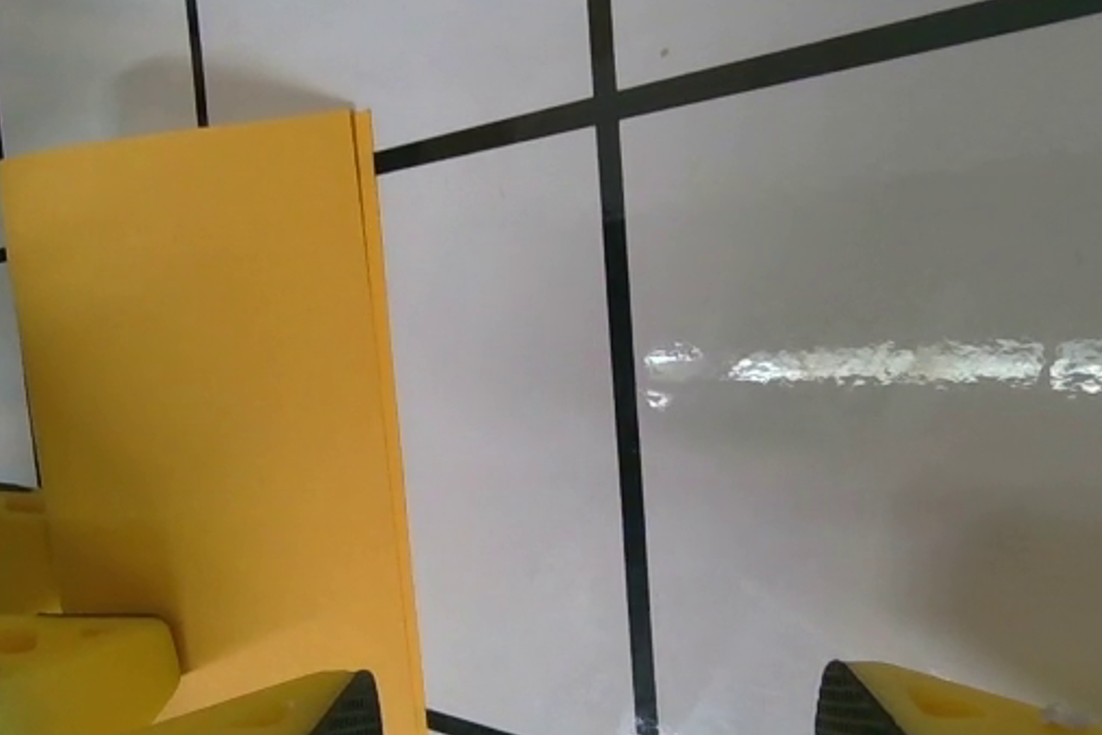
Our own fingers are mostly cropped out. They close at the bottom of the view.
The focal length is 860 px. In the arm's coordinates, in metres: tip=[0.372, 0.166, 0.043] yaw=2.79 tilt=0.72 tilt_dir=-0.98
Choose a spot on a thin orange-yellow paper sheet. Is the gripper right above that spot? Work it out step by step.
Thin orange-yellow paper sheet: pixel (201, 288)
Spot straight below the gripper: (730, 628)
Offset right in the picture: about -0.100 m
Offset up in the picture: about 0.051 m
Picture right, in the arm's axes = (cos(yaw), sin(yaw)) = (cos(2.79), sin(2.79)) = (-0.939, 0.344)
Picture up, in the arm's axes = (-sin(yaw), cos(yaw)) = (-0.344, -0.939)
Move = offset right * picture right + offset up * picture up = -0.100 * (-0.939, 0.344) + 0.051 * (-0.344, -0.939) = (0.076, -0.082) m
New position = tip + move = (0.372, 0.166) + (0.076, -0.082) = (0.448, 0.084) m
Length of the move = sqrt(0.076^2 + (-0.082)^2) = 0.112 m
Lined up (within 0.02 m)? 0.112 >= 0.02, so no
